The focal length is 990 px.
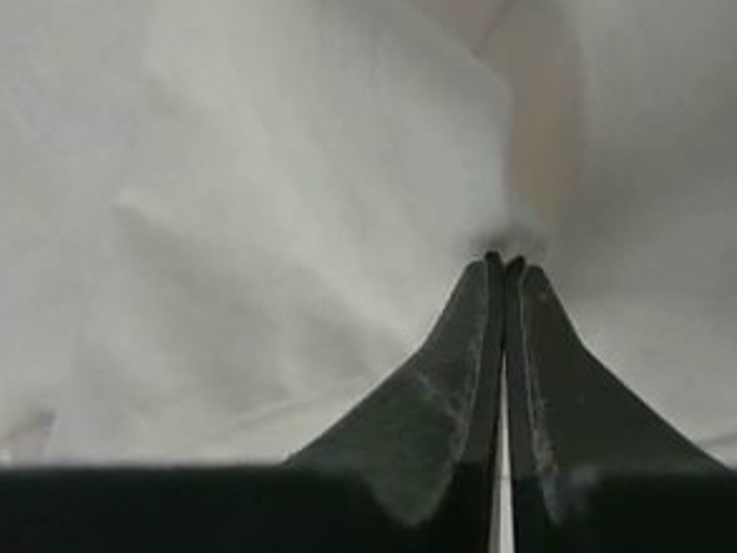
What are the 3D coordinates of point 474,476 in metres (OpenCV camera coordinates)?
(0.008, 0.015, 0.076)

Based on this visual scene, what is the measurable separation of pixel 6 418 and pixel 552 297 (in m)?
0.182

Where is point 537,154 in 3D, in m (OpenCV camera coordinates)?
(0.026, -0.019, 0.151)

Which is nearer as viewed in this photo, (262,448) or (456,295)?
(456,295)

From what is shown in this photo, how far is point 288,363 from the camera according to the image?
0.198 metres

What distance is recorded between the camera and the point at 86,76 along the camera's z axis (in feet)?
0.642

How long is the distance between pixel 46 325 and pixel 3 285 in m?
0.014

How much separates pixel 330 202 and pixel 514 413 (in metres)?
0.085

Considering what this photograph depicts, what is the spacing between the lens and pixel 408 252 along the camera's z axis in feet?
0.548

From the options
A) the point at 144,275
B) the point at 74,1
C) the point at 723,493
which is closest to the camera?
the point at 723,493

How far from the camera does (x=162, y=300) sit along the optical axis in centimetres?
21.0

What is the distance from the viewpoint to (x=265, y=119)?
0.174 m

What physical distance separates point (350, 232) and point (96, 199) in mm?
64

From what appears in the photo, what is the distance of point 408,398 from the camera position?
9.6cm

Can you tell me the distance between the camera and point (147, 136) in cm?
19.4

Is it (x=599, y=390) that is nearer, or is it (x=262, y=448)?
(x=599, y=390)

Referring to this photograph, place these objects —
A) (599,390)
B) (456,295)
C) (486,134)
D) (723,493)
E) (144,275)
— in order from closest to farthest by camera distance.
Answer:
(723,493) → (599,390) → (456,295) → (486,134) → (144,275)

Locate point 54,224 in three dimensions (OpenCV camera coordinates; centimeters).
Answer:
(-6.6, -1.2, 22.2)

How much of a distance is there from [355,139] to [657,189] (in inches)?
1.99

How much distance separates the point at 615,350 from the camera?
0.528 feet

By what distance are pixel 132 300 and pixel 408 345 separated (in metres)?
0.068

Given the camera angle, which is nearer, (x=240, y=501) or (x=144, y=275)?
(x=240, y=501)

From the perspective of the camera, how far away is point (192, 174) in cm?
19.1
